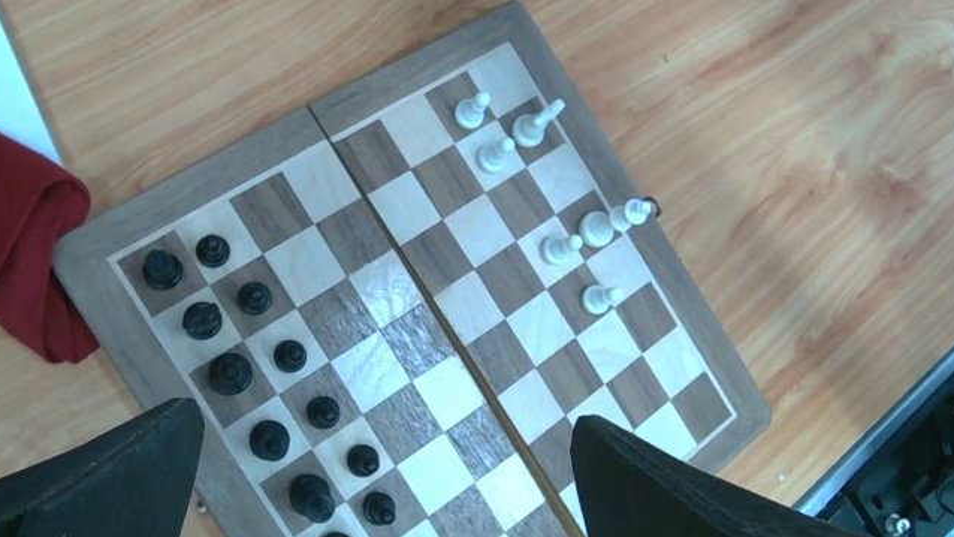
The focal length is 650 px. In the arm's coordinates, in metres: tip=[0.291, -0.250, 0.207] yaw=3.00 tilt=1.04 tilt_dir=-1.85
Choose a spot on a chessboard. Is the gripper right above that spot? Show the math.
Chessboard: at (399, 358)
Going straight down, the gripper lands at: (306, 427)
Error right in the image ≈ 0.045 m
Error up in the image ≈ 0.036 m
Image right, in the arm's axes = (cos(yaw), sin(yaw)) = (cos(3.00), sin(3.00)) = (-0.990, 0.141)
Image up, in the arm's axes = (-sin(yaw), cos(yaw)) = (-0.141, -0.990)
Move = error right × image right + error up × image up = 0.045 × (-0.990, 0.141) + 0.036 × (-0.141, -0.990) = (-0.050, -0.029) m
Goal = tip + move = (0.291, -0.250) + (-0.050, -0.029) = (0.241, -0.279) m
Distance to move = √((-0.050)² + (-0.029)²) = 0.058 m
Lined up (within 0.02 m)? 0.058 ≥ 0.02, so no
